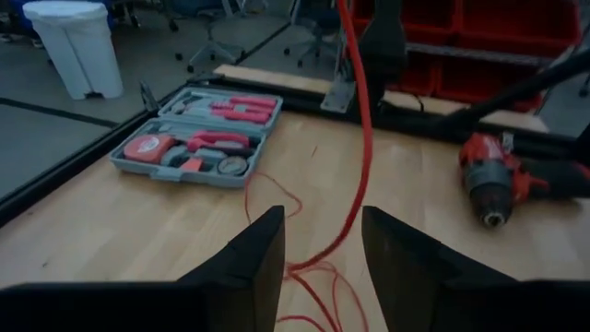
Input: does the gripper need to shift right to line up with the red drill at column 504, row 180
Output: Yes
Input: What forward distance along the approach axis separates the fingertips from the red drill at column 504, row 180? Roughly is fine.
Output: 25 cm in the pointing direction.
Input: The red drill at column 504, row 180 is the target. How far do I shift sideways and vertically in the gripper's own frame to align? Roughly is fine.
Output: Move the gripper 25 cm to the right and 9 cm down.
